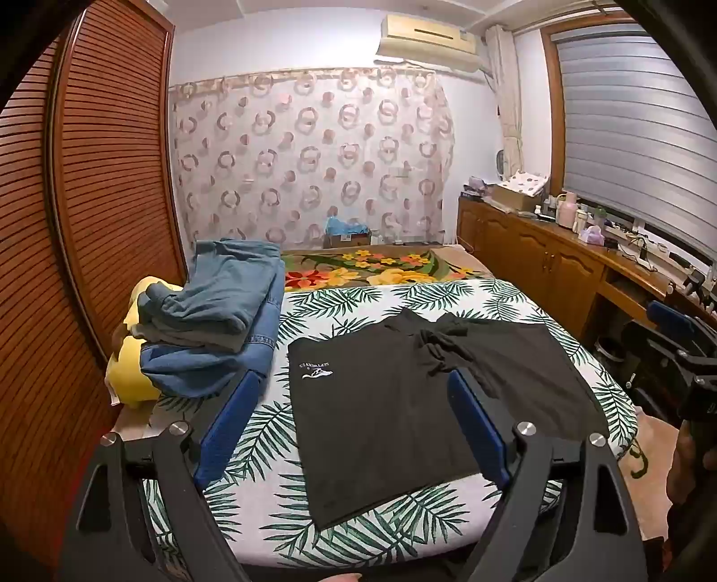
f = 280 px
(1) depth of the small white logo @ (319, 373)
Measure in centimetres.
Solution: about 33.2 centimetres
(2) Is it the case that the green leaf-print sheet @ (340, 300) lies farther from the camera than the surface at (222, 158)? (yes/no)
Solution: no
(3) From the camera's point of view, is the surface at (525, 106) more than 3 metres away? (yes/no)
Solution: no
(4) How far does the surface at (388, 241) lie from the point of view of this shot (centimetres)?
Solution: about 214.8 centimetres
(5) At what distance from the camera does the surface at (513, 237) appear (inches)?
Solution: about 59.8 inches
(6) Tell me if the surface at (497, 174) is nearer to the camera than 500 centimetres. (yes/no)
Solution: yes
